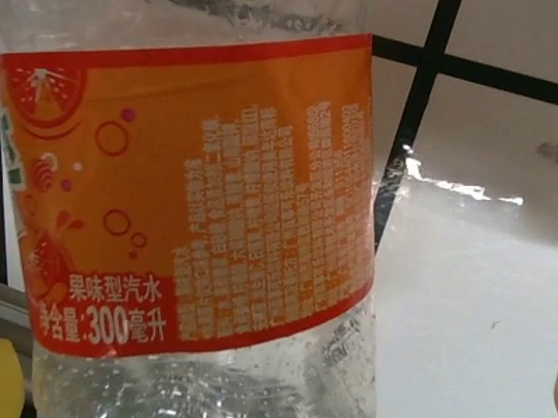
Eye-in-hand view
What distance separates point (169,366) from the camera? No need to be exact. 8 cm
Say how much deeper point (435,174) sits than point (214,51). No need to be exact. 5 cm
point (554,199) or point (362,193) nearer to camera Point (362,193)
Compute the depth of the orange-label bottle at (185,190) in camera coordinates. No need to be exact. 7 cm
